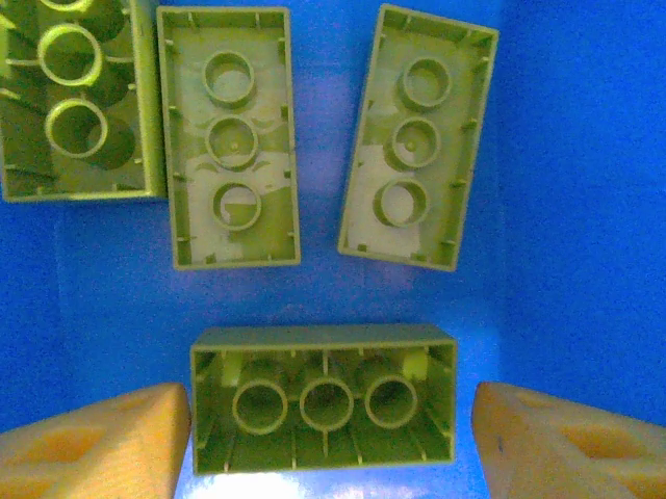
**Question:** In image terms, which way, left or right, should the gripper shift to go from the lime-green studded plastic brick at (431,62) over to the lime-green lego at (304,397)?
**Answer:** left

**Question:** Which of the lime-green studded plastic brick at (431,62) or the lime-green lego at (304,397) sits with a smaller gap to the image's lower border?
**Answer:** the lime-green lego

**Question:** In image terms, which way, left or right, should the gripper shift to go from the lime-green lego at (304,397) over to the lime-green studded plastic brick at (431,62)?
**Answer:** right

